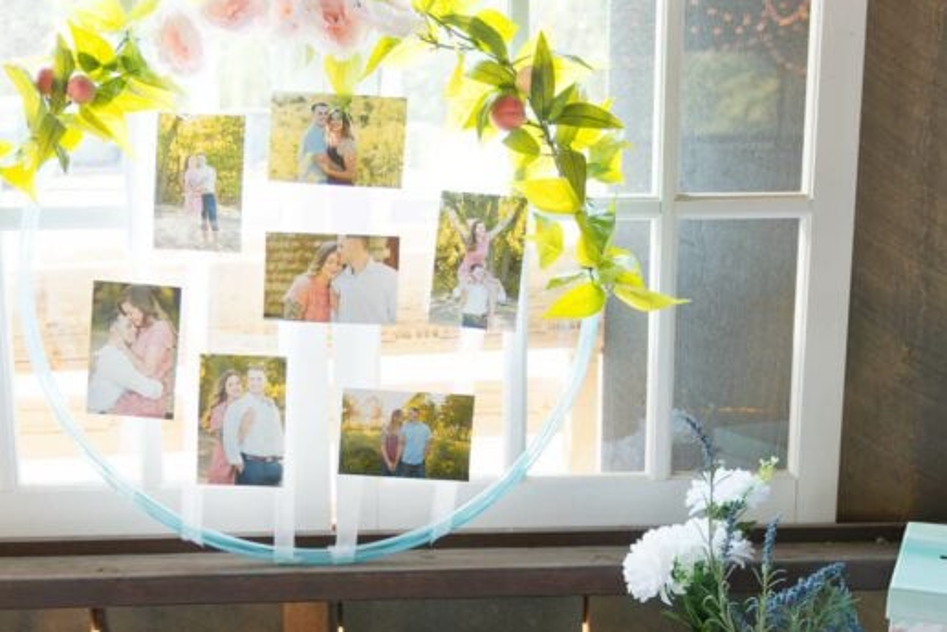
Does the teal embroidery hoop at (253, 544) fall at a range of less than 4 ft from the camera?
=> No
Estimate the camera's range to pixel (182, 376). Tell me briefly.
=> Pixel (182, 376) sits about 6.4 ft away.
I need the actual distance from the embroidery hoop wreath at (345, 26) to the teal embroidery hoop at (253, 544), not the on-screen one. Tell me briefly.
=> It's about 1.7 ft.
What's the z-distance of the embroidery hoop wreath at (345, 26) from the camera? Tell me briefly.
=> Roughly 6.1 ft.
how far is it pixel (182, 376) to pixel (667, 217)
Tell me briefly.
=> That's roughly 1.7 ft.
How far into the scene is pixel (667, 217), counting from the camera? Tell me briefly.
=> 6.6 ft or so.
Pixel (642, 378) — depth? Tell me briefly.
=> I'd say 6.8 ft.
